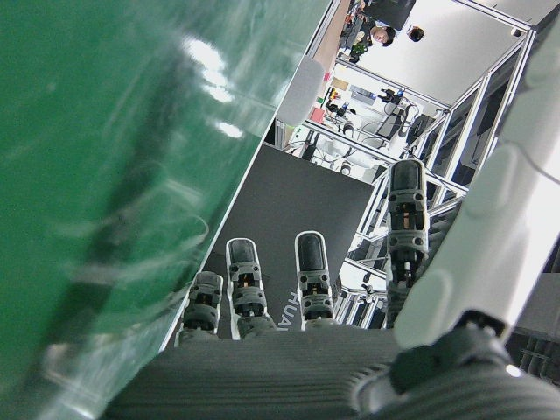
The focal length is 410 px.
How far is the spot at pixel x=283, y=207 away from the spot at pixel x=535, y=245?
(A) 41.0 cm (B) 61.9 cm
(B) 61.9 cm
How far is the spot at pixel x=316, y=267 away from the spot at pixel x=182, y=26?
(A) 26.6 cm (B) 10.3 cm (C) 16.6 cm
(C) 16.6 cm
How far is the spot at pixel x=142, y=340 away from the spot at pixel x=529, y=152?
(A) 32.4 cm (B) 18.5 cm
(B) 18.5 cm
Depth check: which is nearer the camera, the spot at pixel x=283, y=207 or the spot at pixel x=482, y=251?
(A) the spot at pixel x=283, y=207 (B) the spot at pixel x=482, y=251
(B) the spot at pixel x=482, y=251
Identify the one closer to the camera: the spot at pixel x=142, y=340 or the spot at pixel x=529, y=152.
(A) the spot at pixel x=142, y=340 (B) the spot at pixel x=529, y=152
(B) the spot at pixel x=529, y=152
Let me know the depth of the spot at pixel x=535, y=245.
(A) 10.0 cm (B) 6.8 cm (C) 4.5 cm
(B) 6.8 cm
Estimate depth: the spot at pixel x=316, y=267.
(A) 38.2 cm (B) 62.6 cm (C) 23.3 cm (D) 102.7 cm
(C) 23.3 cm
